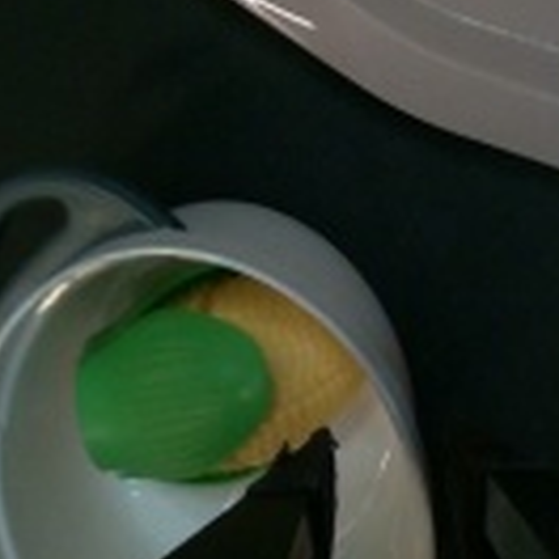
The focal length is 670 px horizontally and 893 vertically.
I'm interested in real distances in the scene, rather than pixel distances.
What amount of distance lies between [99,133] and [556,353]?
0.130 metres

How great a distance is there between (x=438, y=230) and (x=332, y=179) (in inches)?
1.15

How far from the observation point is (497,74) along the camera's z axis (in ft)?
0.499

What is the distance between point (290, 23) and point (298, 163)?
1.08 inches

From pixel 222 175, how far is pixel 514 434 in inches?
3.82

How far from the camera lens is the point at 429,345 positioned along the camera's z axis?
180mm

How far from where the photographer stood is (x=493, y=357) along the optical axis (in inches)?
6.99

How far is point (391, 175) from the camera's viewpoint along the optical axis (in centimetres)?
17.2

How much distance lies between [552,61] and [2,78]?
13.9 centimetres

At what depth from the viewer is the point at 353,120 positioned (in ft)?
0.560

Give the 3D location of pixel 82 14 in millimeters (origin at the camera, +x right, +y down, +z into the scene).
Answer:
(-49, -49, 180)

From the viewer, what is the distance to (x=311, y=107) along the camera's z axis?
0.565 ft

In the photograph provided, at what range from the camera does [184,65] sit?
0.580 feet

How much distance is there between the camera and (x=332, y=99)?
0.171 meters

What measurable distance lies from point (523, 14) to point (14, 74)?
12.9 cm

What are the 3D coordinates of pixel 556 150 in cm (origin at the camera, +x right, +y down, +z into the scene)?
(6.5, -2.3, 15.4)

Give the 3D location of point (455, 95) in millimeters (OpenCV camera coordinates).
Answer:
(41, -32, 155)

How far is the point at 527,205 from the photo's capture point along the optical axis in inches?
6.55
